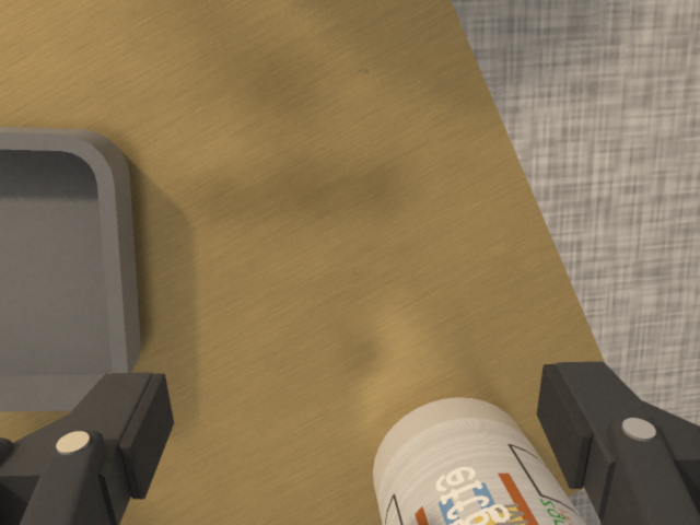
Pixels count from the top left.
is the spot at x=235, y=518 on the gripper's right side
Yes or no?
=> no
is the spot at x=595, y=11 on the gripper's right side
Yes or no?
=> yes
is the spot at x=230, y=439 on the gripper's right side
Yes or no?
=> no
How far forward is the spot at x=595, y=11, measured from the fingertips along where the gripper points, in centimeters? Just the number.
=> 12.5
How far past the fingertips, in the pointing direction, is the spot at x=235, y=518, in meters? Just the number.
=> 0.084
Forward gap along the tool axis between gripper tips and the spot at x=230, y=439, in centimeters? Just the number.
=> 8.9
